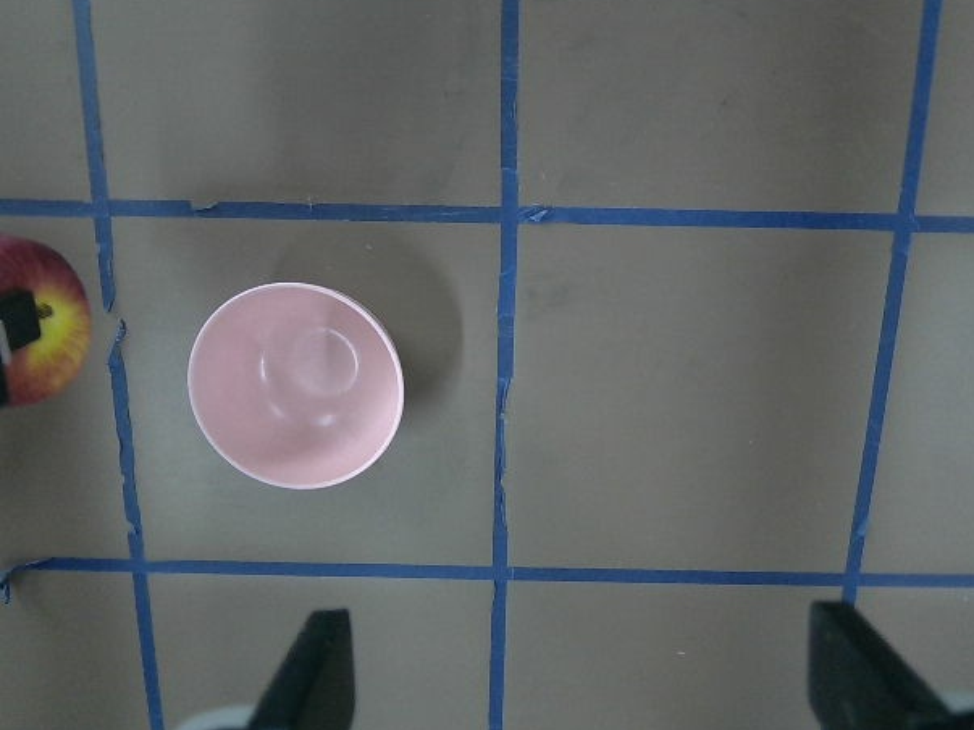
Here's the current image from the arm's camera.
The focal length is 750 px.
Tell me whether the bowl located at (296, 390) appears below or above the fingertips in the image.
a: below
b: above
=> b: above
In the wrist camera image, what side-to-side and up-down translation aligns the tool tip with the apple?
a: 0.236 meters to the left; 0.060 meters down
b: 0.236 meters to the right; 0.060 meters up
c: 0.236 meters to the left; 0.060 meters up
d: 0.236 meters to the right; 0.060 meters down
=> c: 0.236 meters to the left; 0.060 meters up
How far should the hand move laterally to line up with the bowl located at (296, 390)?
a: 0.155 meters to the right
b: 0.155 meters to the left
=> b: 0.155 meters to the left
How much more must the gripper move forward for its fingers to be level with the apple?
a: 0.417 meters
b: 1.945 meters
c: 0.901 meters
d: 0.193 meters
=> d: 0.193 meters
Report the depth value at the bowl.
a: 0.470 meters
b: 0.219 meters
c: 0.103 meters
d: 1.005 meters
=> a: 0.470 meters
